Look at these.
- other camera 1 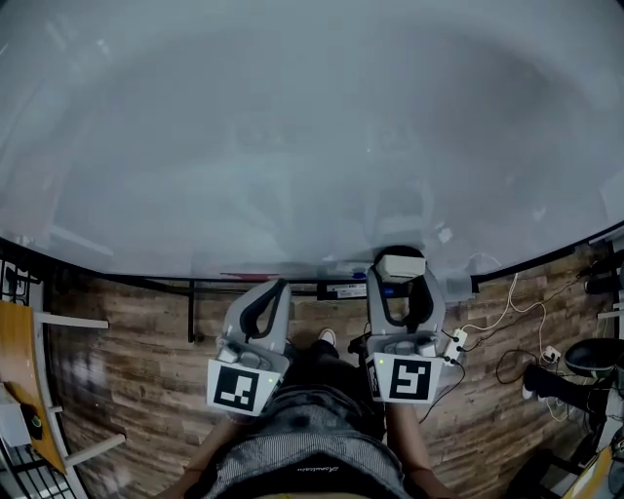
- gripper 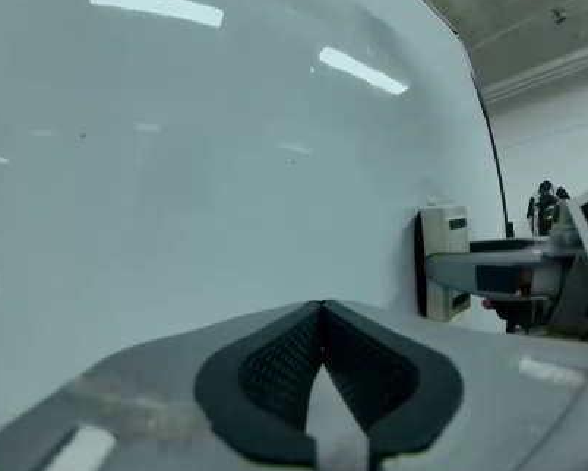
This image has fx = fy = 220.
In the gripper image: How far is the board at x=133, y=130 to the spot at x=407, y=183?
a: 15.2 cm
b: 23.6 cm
b
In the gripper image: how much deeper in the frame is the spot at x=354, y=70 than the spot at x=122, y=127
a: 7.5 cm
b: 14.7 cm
a
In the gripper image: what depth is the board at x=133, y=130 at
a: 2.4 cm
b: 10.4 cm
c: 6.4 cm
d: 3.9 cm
b
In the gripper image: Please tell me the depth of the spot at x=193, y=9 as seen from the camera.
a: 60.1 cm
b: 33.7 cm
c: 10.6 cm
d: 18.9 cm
c
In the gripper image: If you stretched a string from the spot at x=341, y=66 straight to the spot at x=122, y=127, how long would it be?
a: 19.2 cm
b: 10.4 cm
a
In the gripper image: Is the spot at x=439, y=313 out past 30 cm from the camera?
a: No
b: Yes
a
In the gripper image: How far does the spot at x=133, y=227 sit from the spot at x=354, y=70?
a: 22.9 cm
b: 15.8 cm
a
